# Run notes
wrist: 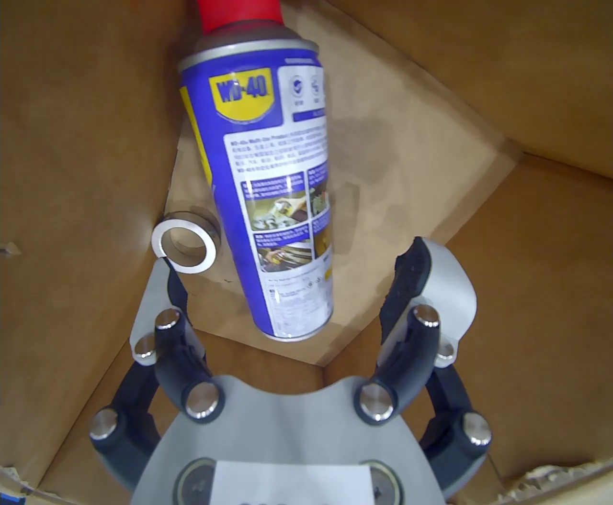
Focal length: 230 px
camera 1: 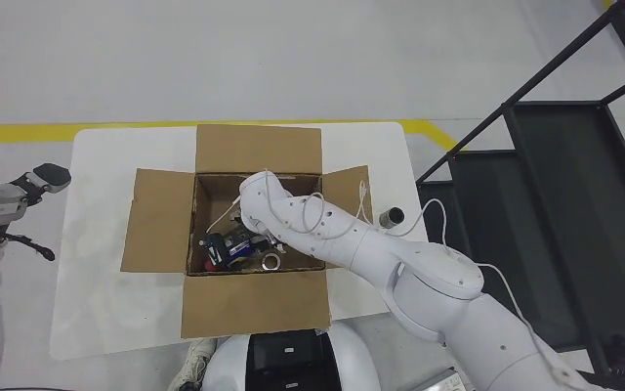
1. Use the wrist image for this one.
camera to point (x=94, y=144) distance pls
75 millimetres.
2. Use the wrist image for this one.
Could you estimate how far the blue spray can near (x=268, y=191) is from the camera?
102 millimetres.
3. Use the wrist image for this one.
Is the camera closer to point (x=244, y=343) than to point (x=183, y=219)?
No.
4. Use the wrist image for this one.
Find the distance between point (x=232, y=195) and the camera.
105 millimetres.
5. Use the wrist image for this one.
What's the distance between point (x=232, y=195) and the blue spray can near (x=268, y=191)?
17 millimetres.
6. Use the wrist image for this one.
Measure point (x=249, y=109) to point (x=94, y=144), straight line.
55 millimetres.
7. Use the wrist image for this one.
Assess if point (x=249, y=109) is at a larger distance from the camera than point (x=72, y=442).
No.
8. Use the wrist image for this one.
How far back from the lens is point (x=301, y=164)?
101 millimetres.
